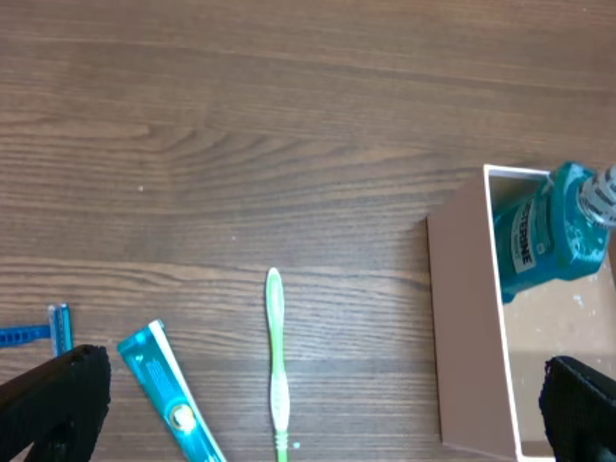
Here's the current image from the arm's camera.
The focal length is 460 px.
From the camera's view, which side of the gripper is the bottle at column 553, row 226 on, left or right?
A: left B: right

B

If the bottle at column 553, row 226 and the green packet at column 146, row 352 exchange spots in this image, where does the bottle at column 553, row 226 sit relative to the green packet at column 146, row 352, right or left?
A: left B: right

A

